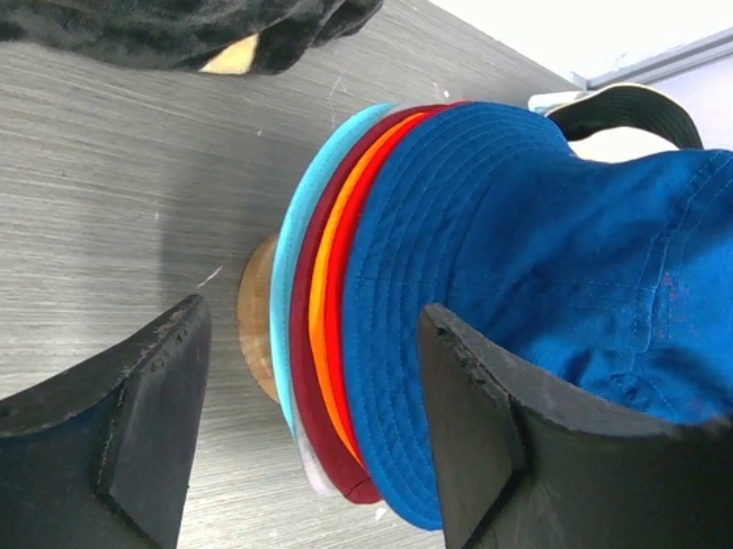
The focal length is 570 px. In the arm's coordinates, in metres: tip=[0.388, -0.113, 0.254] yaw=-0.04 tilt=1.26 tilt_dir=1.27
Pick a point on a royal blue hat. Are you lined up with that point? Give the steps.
Royal blue hat: at (577, 267)
Where the gripper would land if lowered straight down: (58, 367)
Gap right in the image ~ 0.122 m
Gap up in the image ~ 0.030 m
Image right, in the arm's axes = (cos(yaw), sin(yaw)) = (cos(-0.04), sin(-0.04)) = (0.999, -0.040)
Image up, in the arm's axes = (-sin(yaw), cos(yaw)) = (0.040, 0.999)
Move = gap right * image right + gap up * image up = 0.122 * (0.999, -0.040) + 0.030 * (0.040, 0.999) = (0.123, 0.025) m
New position = tip + move = (0.388, -0.113) + (0.123, 0.025) = (0.511, -0.088) m
Length of the move = sqrt(0.123**2 + 0.025**2) = 0.126 m
Lined up (within 0.02 m)? 0.126 >= 0.02, so no
